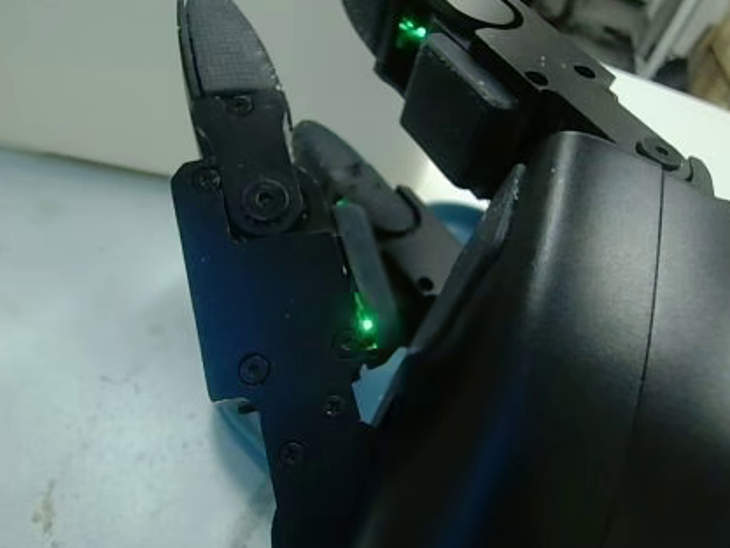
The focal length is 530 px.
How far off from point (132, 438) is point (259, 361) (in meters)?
0.102

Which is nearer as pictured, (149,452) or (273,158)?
(273,158)

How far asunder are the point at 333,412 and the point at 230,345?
1.7 centimetres

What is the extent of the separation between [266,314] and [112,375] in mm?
115

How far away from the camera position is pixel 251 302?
0.076m

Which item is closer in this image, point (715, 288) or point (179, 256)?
point (715, 288)

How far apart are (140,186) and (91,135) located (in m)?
0.027

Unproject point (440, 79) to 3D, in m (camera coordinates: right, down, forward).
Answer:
(0.014, -0.036, 0.095)

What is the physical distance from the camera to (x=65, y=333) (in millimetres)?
175

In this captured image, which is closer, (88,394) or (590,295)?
(590,295)

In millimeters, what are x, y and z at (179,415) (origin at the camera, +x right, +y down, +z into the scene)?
(-56, 43, 163)

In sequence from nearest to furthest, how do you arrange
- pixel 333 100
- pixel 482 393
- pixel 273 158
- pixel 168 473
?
pixel 482 393
pixel 273 158
pixel 168 473
pixel 333 100

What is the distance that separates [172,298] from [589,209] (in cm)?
15.9

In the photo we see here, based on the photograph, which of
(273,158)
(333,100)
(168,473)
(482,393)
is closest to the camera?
(482,393)

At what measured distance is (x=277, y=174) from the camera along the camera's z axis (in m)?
0.079

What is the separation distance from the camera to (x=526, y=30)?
0.325ft

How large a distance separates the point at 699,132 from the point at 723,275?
0.407 metres

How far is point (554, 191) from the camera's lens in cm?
6.9

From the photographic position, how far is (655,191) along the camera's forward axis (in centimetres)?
7.2

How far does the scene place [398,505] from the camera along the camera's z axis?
0.204 ft

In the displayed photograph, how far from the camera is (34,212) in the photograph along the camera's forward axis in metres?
0.208

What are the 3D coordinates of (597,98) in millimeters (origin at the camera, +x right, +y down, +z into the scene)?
(41, -31, 90)

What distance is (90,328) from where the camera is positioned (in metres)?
0.178
